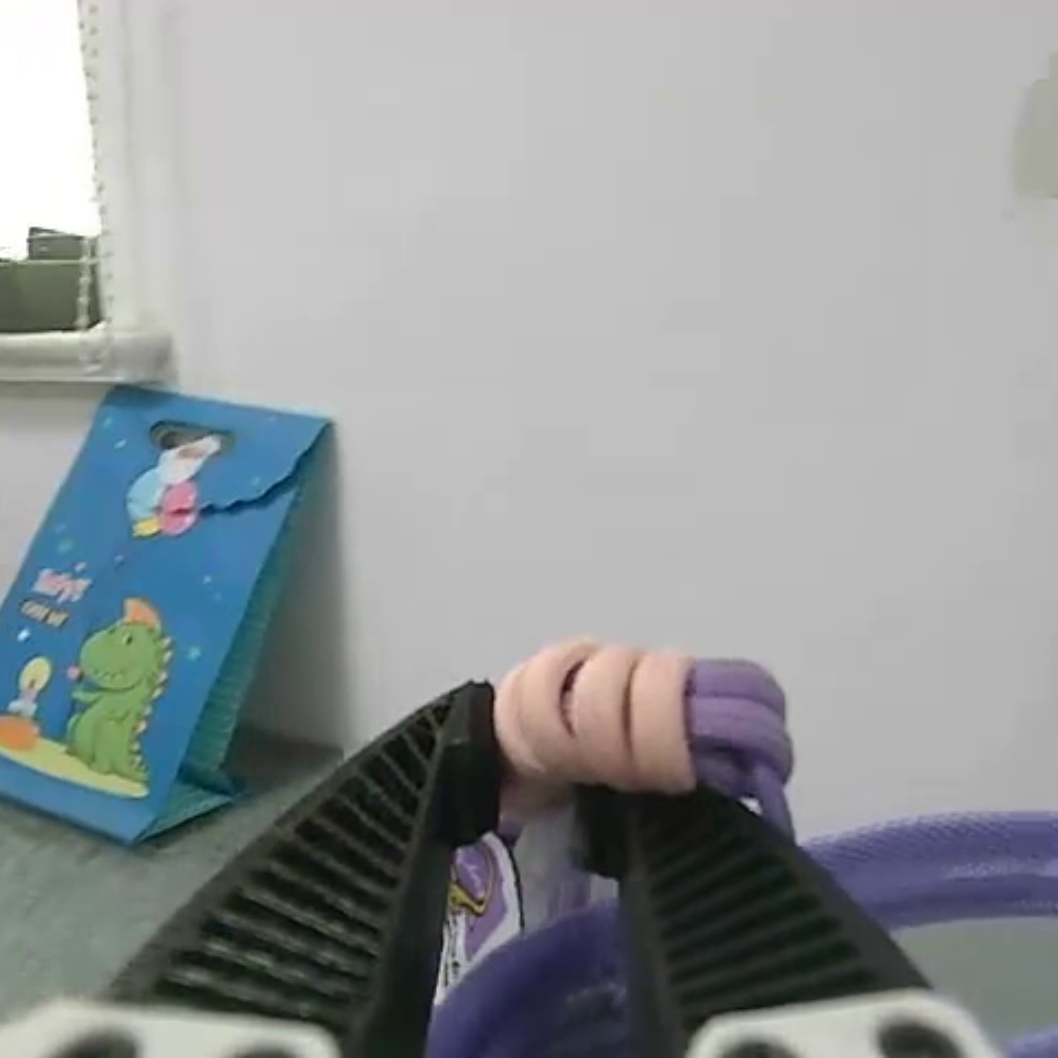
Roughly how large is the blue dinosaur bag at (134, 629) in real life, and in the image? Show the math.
Physical span ≈ 26.1 cm
Endpoints: (64, 816), (220, 403)
Span in the image = √((220 - 64)² + (816 - 403)²) = 441 px
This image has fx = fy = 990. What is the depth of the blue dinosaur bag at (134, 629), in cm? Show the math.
Depth = focal length · physical span / span in the image = 990 · 26.1 / 441 = 58.6 cm
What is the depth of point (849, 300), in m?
0.493
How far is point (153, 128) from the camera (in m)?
0.636
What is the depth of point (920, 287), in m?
0.480
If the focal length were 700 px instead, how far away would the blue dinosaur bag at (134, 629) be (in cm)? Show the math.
Depth = focal length · physical span / span in the image = 700 · 26.1 / 441 = 41.4 cm
